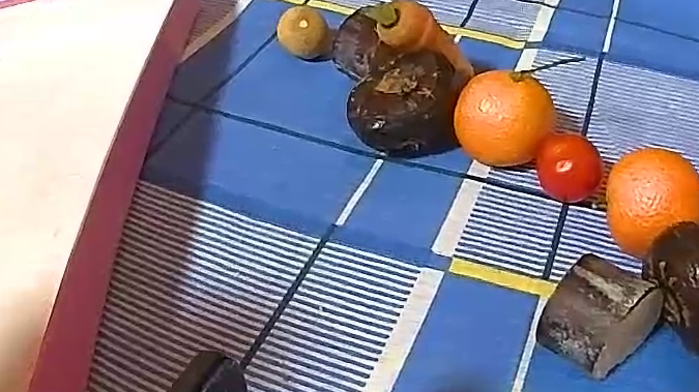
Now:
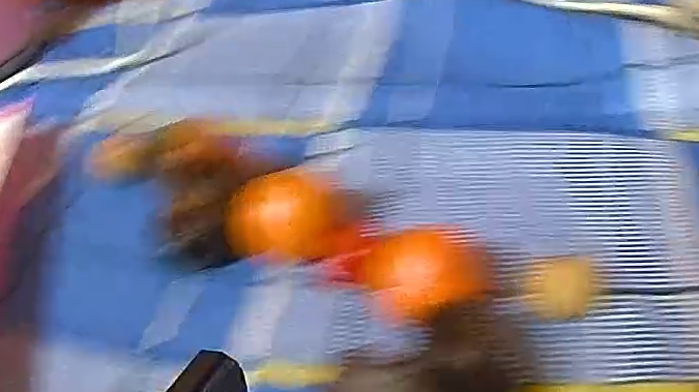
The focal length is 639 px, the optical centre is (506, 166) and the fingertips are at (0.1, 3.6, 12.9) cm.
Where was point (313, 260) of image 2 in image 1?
[513, 168]
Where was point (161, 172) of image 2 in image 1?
[344, 54]
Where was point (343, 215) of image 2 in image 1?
[551, 130]
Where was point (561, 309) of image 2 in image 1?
out of view
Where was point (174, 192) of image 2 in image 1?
[362, 76]
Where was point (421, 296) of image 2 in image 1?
[654, 218]
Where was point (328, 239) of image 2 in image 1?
[537, 150]
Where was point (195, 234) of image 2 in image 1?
[388, 120]
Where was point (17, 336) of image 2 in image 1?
[172, 193]
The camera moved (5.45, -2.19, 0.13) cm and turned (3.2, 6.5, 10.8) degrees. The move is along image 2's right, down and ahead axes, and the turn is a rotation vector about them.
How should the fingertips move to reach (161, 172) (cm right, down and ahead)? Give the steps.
Same point in image 1: (344, 54)
Lens distortion: too large to triangulate
Depth ≈ 26.8 cm
Right of the camera ≈ -16.2 cm
Down from the camera ≈ 0.2 cm
From the fingertips = (right, down, depth) − fingertips = (-16.2, 0.2, 26.8) − (0.1, 3.6, 12.9) = (-16.3, -3.4, 13.9) cm
Between the fingers? no
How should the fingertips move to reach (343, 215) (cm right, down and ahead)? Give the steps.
Same point in image 1: (551, 130)
Lens distortion: small
Without the rotation = (551, 130) rotated by (-3.2, -6.5, -10.8) degrees = (475, 165)
Parallax in x = 475 − 343 = 132 px
Pixels from centre = 475 − 506 = -31 px
Depth = (focal length × move right − pixels from centre × move ahead) / parallax = (639 × 5.45 − (-31) × 0.13) / 132 = (3482.55 − (-4.03)) / 132 = 3486.58 / 132 = 26.4 cm
Right of the camera ≈ -6.9 cm
Down from the camera ≈ 2.1 cm
From the fingertips = (right, down, depth) − fingertips = (-6.9, 2.1, 26.4) − (0.1, 3.6, 12.9) = (-7.0, -1.5, 13.5) cm
Between the fingers? no
